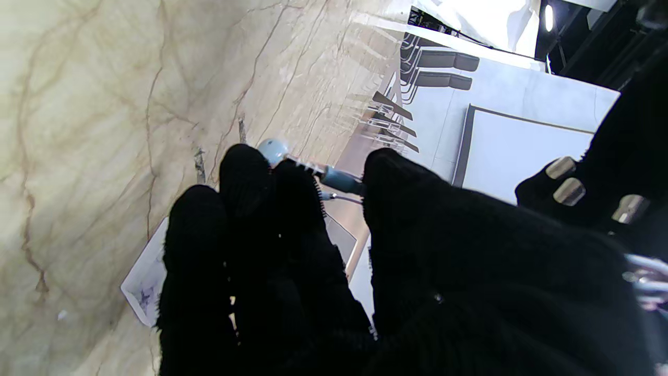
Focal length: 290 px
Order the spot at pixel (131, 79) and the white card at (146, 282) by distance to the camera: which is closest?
spot at pixel (131, 79)

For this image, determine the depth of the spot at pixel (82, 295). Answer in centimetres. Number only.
16.0

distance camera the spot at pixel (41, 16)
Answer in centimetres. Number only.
10.2

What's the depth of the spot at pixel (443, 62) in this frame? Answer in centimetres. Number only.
109.1

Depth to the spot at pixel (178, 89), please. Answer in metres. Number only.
0.172

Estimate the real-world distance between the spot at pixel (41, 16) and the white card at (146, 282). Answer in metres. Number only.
0.153

